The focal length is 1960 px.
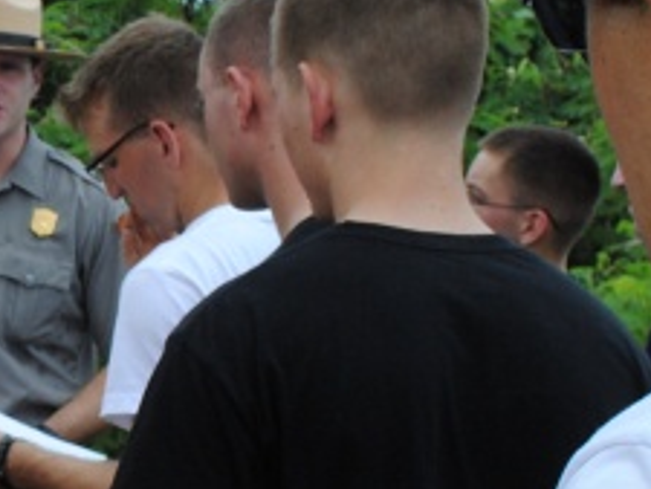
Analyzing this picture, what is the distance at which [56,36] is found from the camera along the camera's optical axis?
7.84m

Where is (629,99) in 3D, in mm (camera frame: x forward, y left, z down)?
(1109, -168, -80)

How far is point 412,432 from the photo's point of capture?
303cm

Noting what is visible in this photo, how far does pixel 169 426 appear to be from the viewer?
2.99 metres

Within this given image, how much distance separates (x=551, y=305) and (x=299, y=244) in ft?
1.35

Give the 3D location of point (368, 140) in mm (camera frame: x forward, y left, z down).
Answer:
(3272, -71, -173)

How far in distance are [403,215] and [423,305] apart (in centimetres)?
21

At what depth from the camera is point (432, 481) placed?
3034 mm

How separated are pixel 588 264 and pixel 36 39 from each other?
2885mm

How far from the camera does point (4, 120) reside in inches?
248

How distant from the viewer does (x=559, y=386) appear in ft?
10.1

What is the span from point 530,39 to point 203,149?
12.6ft

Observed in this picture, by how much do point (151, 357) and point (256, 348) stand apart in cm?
139

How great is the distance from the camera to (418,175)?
3250 mm

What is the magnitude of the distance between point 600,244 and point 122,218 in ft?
9.90

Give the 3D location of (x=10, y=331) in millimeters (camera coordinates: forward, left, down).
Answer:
(6027, 979, 269)

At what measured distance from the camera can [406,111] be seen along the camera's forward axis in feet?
10.8

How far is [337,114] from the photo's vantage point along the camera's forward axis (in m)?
3.31
